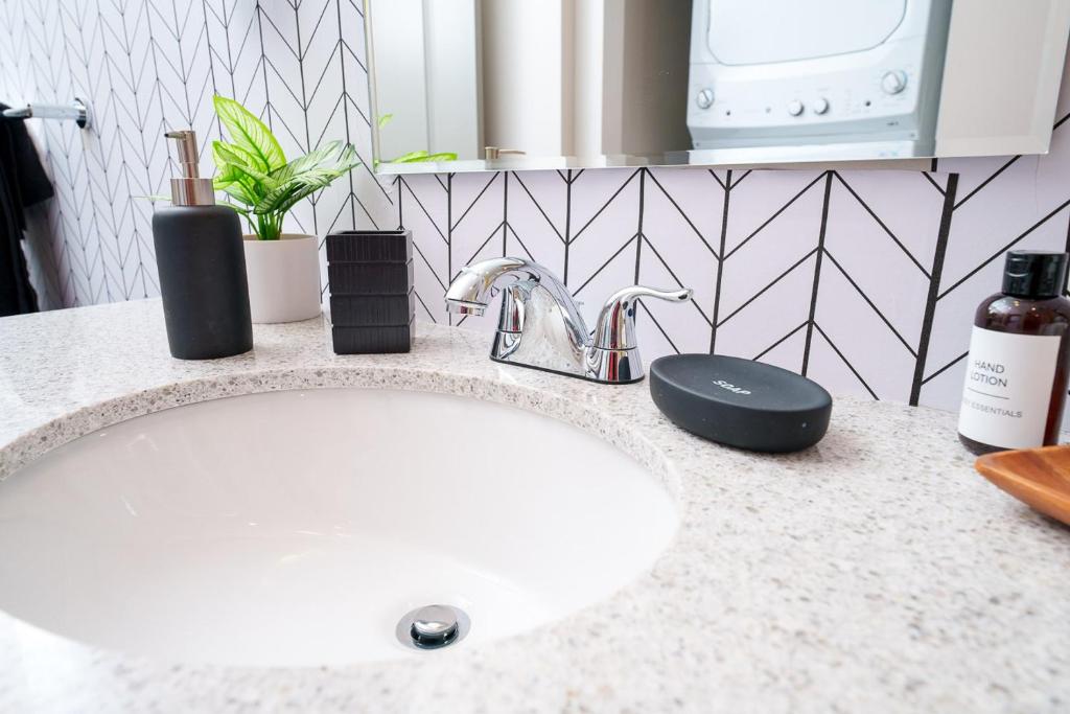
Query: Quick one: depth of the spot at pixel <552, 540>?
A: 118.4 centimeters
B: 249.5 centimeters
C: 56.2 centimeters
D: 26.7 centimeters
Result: C
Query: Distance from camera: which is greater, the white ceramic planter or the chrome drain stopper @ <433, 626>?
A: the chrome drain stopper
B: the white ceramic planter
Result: B
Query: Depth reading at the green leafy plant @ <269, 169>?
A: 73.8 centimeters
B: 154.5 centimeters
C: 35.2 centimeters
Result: A
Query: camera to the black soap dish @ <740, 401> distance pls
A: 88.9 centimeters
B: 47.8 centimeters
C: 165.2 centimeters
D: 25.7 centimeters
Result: B
